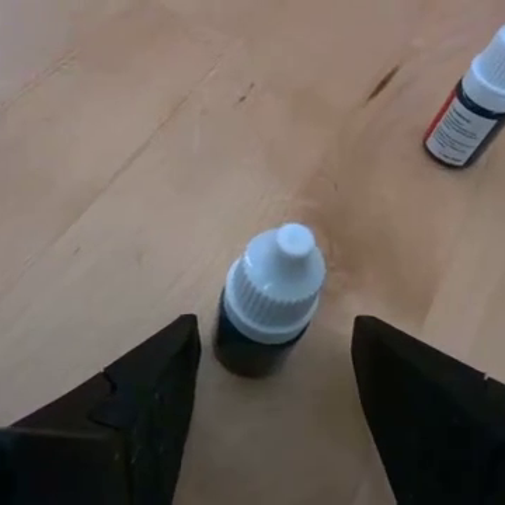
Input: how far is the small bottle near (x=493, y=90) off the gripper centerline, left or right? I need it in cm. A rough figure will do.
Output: right: 6
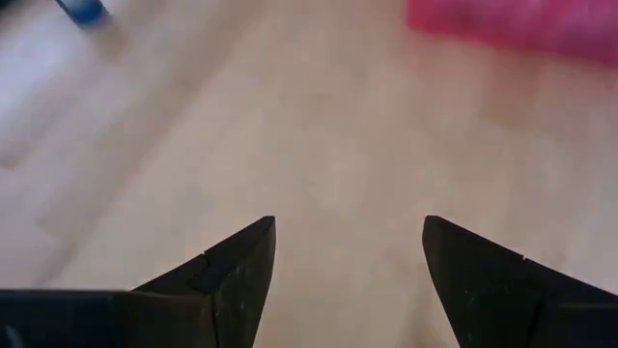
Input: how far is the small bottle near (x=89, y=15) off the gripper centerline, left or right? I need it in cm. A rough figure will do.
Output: left: 24
